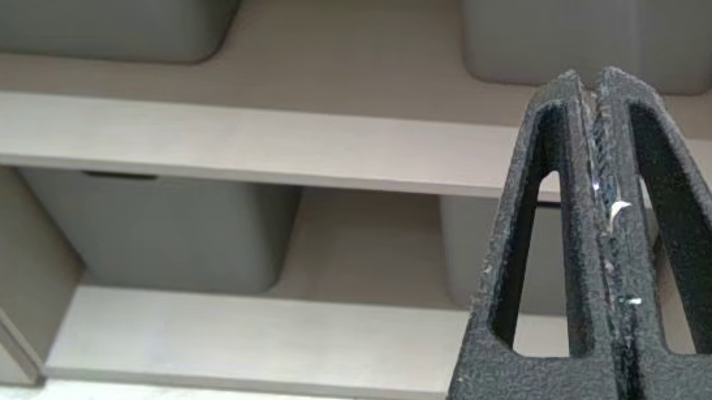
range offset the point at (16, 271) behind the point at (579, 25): 13.2 in
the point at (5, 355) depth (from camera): 40.7 in
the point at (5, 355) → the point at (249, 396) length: 10.4 in
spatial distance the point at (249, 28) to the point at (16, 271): 15.5 in
